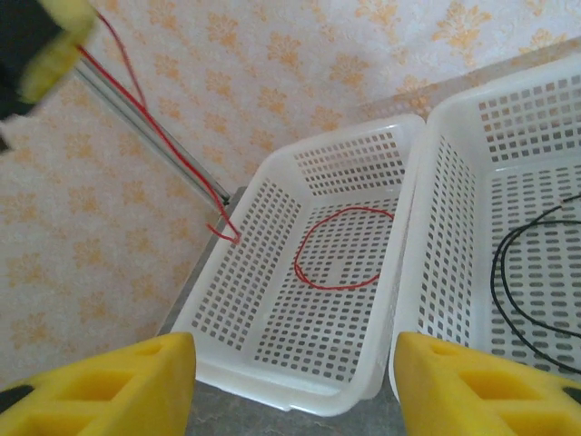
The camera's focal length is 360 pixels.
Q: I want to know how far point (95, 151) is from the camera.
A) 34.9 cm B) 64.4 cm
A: B) 64.4 cm
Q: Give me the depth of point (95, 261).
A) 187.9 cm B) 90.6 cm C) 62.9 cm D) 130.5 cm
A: C) 62.9 cm
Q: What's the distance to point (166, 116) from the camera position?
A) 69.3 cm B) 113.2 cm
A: A) 69.3 cm
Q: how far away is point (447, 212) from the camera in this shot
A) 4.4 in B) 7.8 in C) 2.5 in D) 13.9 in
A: D) 13.9 in
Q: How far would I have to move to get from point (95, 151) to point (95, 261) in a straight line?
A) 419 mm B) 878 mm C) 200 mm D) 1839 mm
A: C) 200 mm
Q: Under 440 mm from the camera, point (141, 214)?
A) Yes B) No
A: B) No
